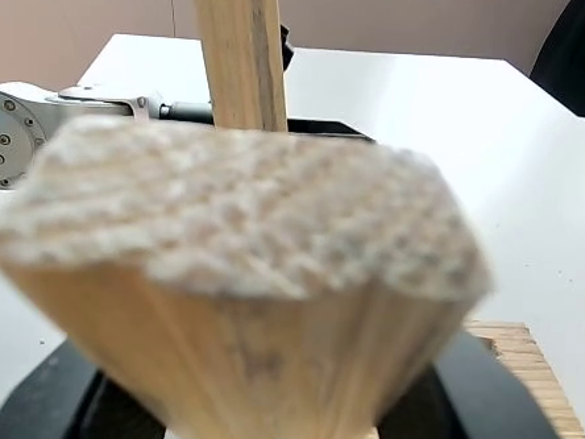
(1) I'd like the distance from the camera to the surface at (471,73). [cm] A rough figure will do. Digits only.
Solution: 77
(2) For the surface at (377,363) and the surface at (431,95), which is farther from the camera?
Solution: surface at (431,95)
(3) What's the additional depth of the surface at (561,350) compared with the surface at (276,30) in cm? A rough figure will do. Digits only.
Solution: 19
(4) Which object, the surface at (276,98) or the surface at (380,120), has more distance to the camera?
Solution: surface at (380,120)
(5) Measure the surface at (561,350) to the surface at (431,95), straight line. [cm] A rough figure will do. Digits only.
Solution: 48
